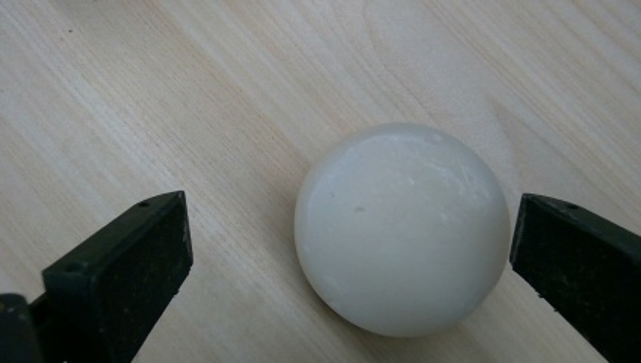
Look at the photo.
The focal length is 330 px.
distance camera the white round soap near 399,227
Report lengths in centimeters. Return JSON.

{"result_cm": 9.3}

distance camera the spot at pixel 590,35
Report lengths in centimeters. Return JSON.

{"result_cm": 12.9}

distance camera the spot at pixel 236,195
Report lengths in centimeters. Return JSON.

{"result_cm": 13.5}

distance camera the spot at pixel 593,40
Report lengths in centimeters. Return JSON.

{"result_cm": 12.9}

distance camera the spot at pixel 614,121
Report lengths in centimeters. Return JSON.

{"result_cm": 12.8}

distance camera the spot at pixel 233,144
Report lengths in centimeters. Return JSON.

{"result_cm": 13.5}

